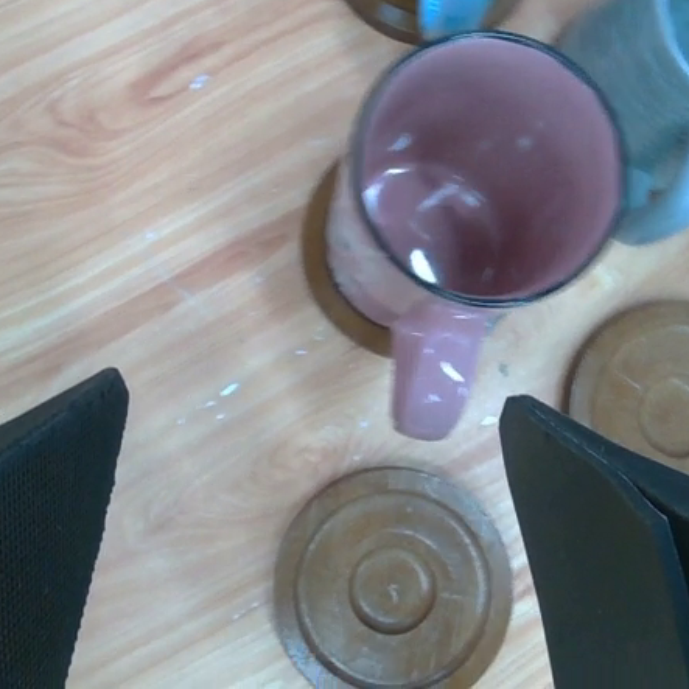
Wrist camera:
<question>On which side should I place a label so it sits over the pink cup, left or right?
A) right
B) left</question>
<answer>A</answer>
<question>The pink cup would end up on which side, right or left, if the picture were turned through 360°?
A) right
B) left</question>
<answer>A</answer>
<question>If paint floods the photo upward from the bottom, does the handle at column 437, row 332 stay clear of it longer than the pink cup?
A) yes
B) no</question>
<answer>B</answer>
